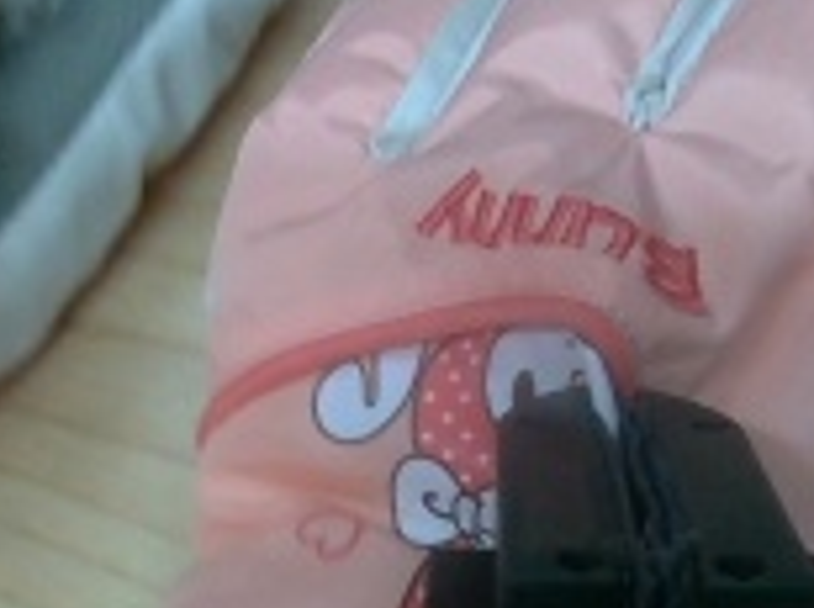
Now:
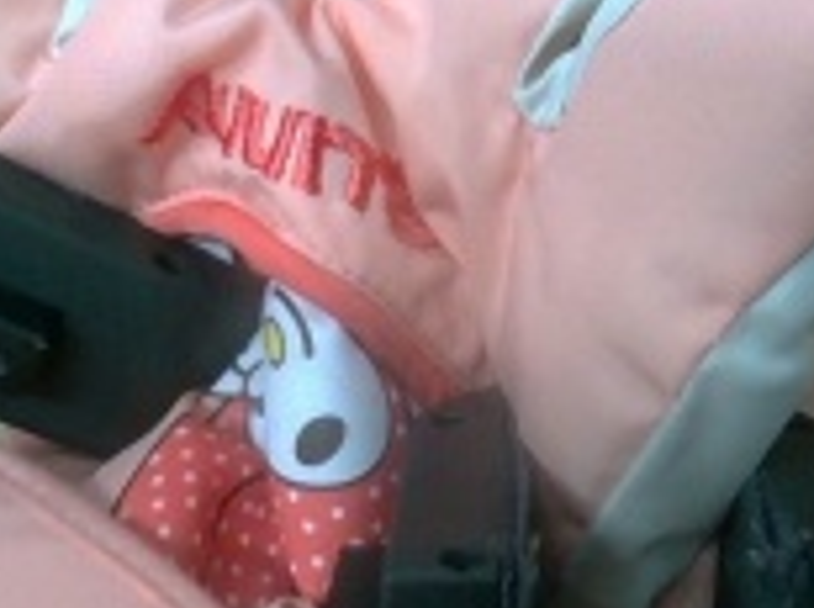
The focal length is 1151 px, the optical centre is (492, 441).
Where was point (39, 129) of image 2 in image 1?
moved
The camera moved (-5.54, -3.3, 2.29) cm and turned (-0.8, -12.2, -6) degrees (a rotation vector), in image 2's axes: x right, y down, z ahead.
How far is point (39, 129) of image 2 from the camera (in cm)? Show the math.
In image 1: it moved, so can't triangulate
Depth by eye ≈ 8.8 cm
